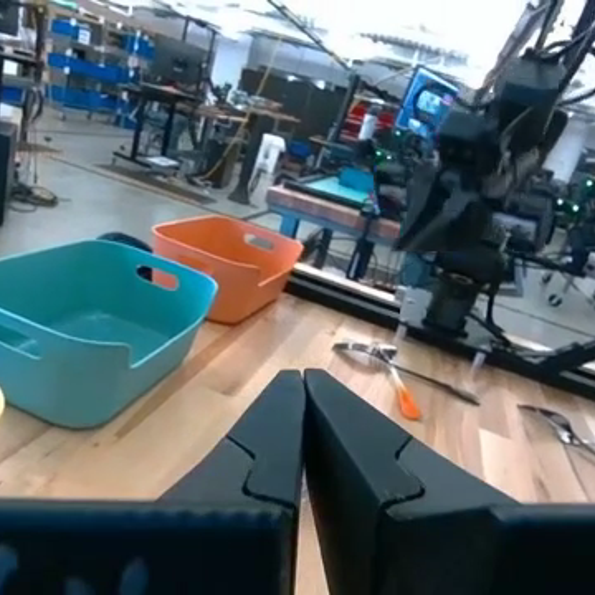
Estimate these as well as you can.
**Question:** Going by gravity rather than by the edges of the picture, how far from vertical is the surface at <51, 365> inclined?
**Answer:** 7 deg

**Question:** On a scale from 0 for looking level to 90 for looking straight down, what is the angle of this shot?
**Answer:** 19 deg

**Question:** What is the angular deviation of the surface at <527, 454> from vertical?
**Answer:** 90 deg

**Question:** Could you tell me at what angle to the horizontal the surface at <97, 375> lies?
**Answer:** 80 deg

